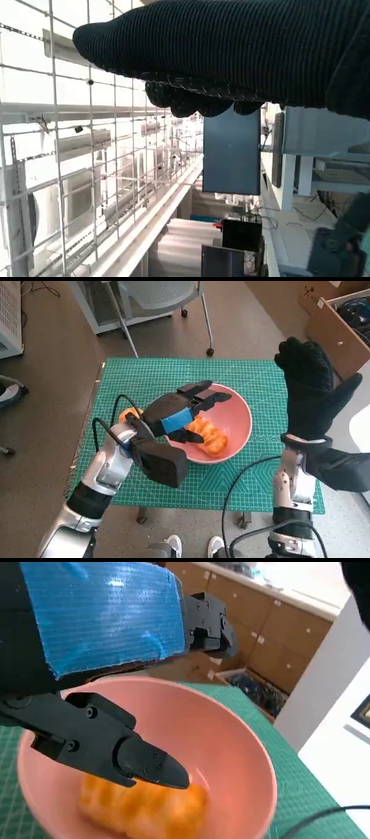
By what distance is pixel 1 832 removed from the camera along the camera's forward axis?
0.197 metres

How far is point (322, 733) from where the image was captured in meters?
0.856

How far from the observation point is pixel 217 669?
1719 mm

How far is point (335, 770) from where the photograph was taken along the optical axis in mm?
891

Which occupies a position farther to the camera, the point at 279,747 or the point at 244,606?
the point at 244,606

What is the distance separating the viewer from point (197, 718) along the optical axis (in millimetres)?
283

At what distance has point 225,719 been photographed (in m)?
0.270

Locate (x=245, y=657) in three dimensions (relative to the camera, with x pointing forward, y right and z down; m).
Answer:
(1.816, 0.455, -0.323)

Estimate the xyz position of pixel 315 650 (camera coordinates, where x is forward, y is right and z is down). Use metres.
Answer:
(1.445, 0.784, -0.301)

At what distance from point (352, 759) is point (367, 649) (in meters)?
0.396

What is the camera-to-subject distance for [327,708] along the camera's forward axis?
0.790m

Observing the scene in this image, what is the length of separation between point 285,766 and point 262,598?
1553 mm

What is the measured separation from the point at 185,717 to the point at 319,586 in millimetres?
1900

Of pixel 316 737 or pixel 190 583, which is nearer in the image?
pixel 316 737

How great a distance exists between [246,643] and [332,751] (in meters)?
1.089

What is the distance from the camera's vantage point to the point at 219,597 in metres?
1.907

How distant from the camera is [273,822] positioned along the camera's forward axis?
0.275 metres

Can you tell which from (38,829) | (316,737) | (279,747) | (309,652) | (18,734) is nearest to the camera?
(38,829)

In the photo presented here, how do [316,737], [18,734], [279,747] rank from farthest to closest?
[316,737] → [279,747] → [18,734]

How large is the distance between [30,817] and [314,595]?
6.737ft

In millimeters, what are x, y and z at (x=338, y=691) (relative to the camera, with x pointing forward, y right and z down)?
(757, 485, -28)

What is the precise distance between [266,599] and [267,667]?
45.8cm
